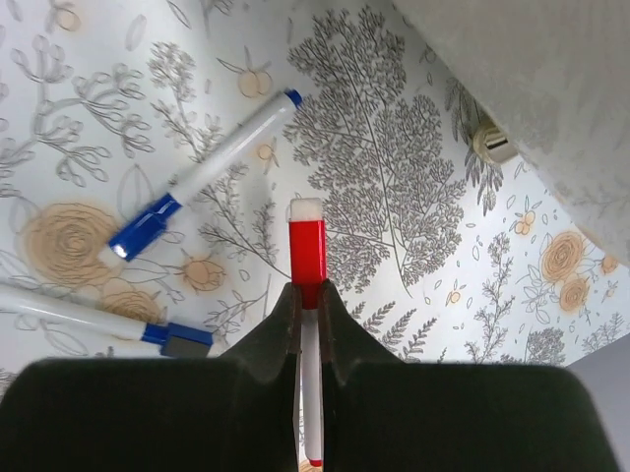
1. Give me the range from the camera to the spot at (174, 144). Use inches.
Somewhere near 6.6in.
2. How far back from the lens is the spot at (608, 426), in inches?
I'd estimate 12.5in.
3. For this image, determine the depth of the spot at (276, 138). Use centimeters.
18.0cm, roughly.
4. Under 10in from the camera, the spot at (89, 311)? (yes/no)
yes
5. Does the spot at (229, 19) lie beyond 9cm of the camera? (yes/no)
yes
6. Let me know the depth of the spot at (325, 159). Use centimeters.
19.2cm, roughly.
